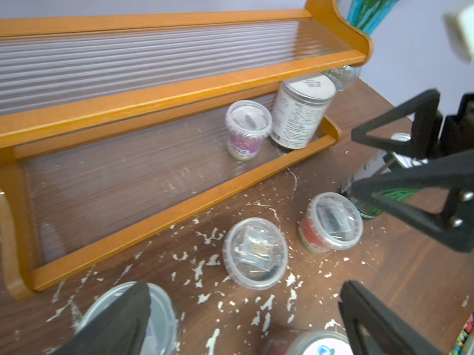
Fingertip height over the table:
17.0 centimeters
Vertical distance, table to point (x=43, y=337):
0.0 centimeters
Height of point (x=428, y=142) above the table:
16.6 centimeters
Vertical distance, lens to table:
27.5 centimeters
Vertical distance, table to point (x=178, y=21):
15.1 centimeters
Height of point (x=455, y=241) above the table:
17.3 centimeters
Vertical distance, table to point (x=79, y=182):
0.0 centimeters
